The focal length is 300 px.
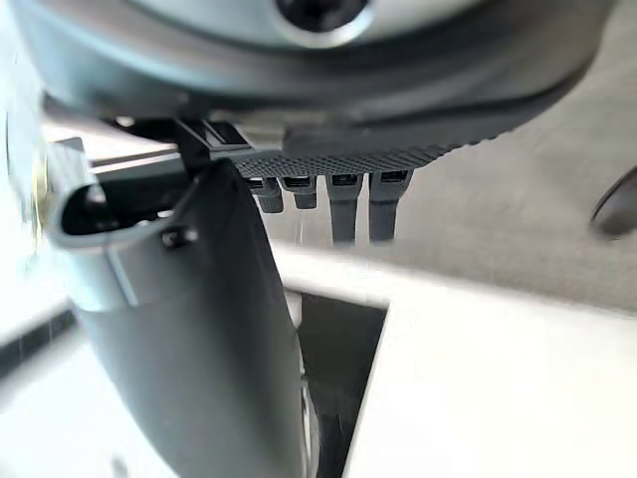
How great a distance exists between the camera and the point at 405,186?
123mm

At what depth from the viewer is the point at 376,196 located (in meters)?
0.126

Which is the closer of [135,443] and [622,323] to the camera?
[135,443]

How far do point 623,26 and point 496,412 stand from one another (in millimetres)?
586

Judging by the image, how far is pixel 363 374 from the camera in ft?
1.295

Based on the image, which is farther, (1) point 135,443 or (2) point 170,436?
(1) point 135,443

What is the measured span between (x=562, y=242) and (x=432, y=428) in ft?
1.480

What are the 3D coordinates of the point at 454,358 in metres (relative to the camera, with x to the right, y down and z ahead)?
(0.185, 0.160, 0.428)

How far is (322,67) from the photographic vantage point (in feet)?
0.144

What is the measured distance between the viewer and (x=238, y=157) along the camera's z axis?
6.7 centimetres

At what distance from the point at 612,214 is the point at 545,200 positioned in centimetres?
10.6

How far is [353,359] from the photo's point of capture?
1.370 ft

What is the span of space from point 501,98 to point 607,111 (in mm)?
624

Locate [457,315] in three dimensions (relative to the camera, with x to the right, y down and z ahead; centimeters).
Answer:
(22.8, 11.9, 51.4)

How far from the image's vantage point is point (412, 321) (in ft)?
1.628

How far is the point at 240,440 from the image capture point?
67 millimetres

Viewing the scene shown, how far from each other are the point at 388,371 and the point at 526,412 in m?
0.163

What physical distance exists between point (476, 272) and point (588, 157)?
27.8 centimetres

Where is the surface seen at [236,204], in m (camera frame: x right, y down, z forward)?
(-0.018, -0.008, 0.060)

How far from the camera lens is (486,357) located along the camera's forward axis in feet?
1.409

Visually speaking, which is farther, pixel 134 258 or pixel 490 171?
pixel 490 171

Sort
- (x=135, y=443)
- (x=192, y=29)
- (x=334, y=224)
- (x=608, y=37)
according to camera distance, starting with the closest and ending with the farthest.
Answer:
(x=192, y=29) → (x=334, y=224) → (x=135, y=443) → (x=608, y=37)

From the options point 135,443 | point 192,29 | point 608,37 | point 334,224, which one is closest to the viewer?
point 192,29
